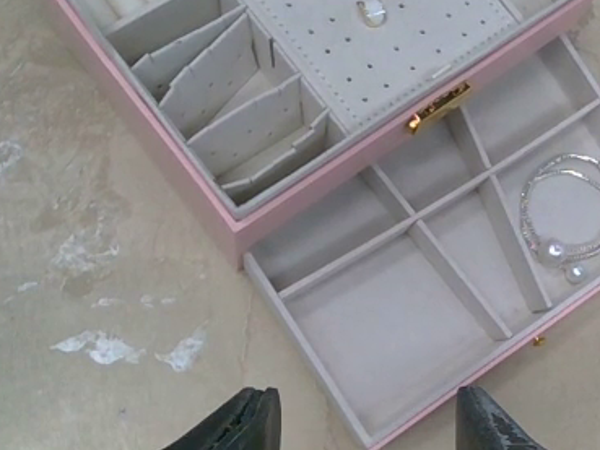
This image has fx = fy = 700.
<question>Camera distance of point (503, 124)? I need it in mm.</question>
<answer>roughly 401 mm</answer>
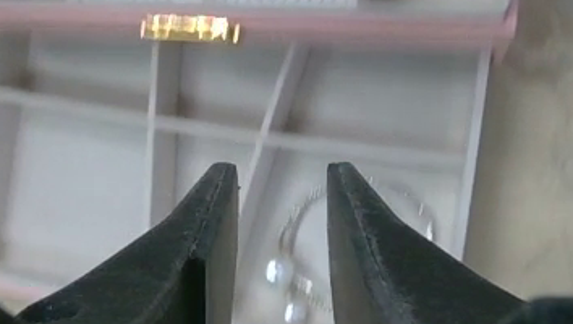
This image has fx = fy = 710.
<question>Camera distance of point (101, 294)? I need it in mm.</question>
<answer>roughly 80 mm</answer>
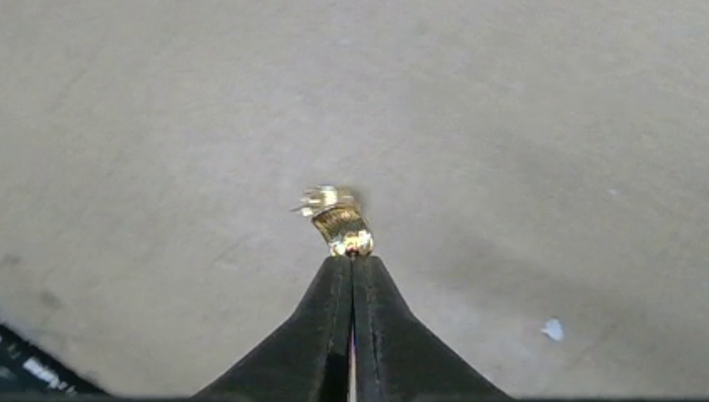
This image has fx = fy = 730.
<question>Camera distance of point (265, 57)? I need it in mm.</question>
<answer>roughly 205 mm</answer>
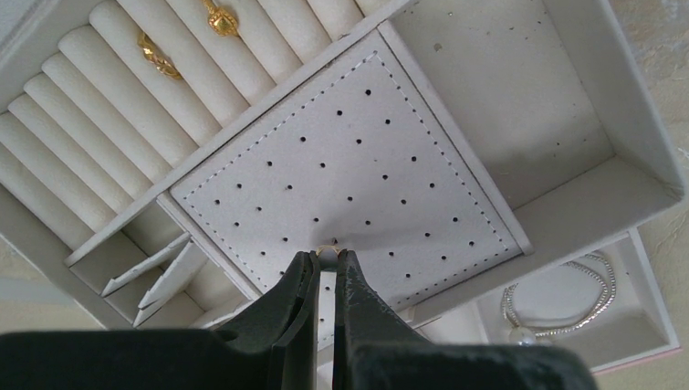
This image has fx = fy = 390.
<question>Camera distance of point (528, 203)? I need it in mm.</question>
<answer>roughly 171 mm</answer>
